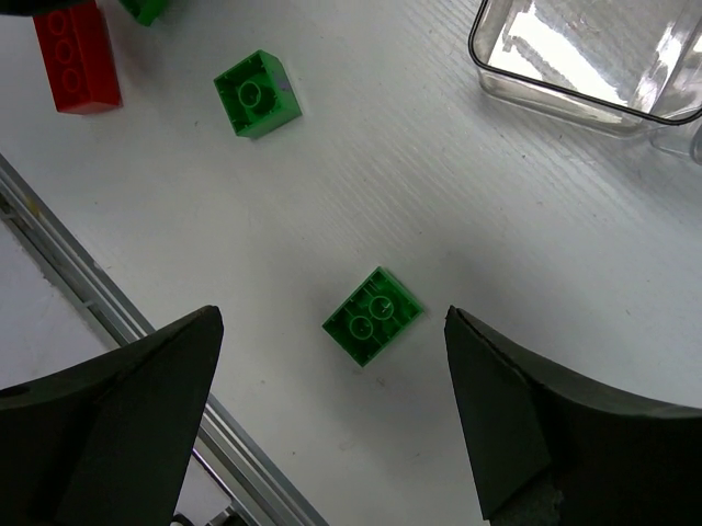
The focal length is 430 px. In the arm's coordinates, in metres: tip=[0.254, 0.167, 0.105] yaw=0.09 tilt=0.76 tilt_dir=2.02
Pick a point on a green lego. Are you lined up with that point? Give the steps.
Green lego: at (381, 307)
Spot straight below the gripper: (386, 276)
Error right in the image ≈ -0.004 m
Error up in the image ≈ -0.018 m
Image right, in the arm's axes = (cos(yaw), sin(yaw)) = (cos(0.09), sin(0.09)) = (0.996, 0.090)
Image up, in the arm's axes = (-sin(yaw), cos(yaw)) = (-0.090, 0.996)
Move = error right * image right + error up * image up = -0.004 * (0.996, 0.090) + (-0.018) * (-0.090, 0.996) = (-0.002, -0.018) m
Target = tip + move = (0.254, 0.167) + (-0.002, -0.018) = (0.252, 0.149) m
Distance to move = sqrt((-0.002)^2 + (-0.018)^2) = 0.018 m
Lined up (within 0.02 m)? 0.018 < 0.02, so yes
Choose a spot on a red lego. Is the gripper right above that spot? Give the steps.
Red lego: at (74, 43)
Spot straight below the gripper: (386, 276)
Error right in the image ≈ -0.191 m
Error up in the image ≈ 0.127 m
Image right, in the arm's axes = (cos(yaw), sin(yaw)) = (cos(0.09), sin(0.09)) = (0.996, 0.090)
Image up, in the arm's axes = (-sin(yaw), cos(yaw)) = (-0.090, 0.996)
Move = error right * image right + error up * image up = -0.191 * (0.996, 0.090) + 0.127 * (-0.090, 0.996) = (-0.202, 0.109) m
Target = tip + move = (0.254, 0.167) + (-0.202, 0.109) = (0.052, 0.276) m
Distance to move = sqrt((-0.202)^2 + 0.109^2) = 0.230 m
Lined up (within 0.02 m)? 0.230 >= 0.02, so no
